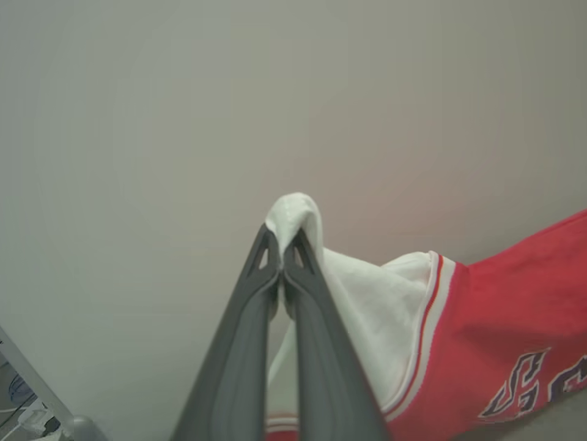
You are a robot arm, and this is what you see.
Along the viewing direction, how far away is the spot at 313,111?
32.8cm
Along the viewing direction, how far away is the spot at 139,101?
30.2cm
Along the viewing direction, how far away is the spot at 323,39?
30.4cm
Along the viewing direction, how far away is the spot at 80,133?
30.5cm
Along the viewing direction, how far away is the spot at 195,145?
32.2cm
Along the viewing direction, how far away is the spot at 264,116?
32.3cm
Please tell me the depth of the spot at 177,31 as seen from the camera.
28.6cm
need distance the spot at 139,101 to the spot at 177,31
8.2cm
